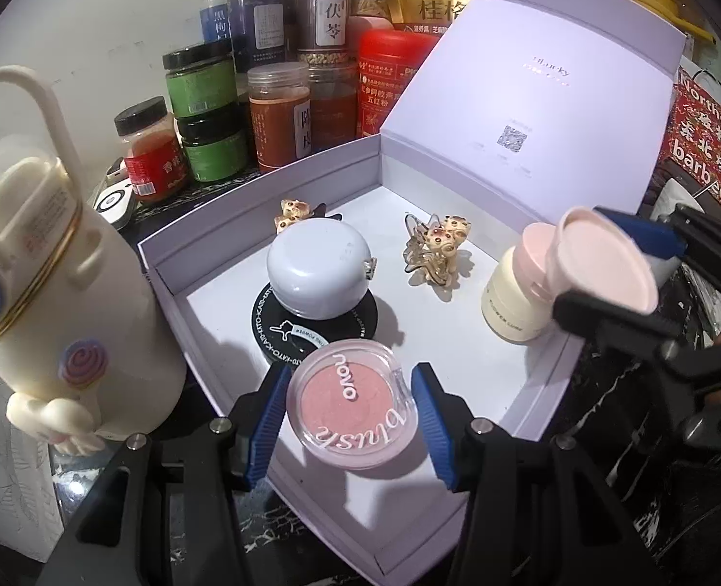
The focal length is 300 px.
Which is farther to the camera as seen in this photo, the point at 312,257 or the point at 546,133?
the point at 546,133

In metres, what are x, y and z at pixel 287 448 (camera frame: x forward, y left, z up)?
(0.140, 0.038, -0.083)

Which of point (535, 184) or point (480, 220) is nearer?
point (535, 184)

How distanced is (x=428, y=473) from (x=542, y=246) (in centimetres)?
13.9

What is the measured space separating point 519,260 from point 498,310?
1.59 inches

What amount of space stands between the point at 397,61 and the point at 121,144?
0.952 feet

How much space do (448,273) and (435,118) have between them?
0.135 m

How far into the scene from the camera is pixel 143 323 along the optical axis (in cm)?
10.8

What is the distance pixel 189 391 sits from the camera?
0.154m

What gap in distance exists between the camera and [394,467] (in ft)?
0.453

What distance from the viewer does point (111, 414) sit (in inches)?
3.60

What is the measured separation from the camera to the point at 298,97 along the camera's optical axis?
9.05 inches

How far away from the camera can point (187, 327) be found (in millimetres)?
168

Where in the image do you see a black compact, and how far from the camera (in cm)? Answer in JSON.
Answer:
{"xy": [274, 331], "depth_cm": 14.5}

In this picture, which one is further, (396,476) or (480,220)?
(480,220)

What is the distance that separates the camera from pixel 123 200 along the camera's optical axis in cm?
23.9

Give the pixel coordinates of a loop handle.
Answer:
(49, 104)

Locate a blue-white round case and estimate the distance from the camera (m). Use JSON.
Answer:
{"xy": [317, 274], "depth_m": 0.127}

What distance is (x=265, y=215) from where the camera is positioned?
21.3cm

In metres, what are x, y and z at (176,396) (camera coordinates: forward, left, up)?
(0.139, 0.105, -0.060)

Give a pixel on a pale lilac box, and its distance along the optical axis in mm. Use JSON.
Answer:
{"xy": [168, 268], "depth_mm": 173}

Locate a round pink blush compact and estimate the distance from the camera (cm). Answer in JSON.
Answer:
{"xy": [357, 409], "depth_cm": 11.1}

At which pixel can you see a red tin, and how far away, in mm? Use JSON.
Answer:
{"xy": [389, 80], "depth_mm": 242}
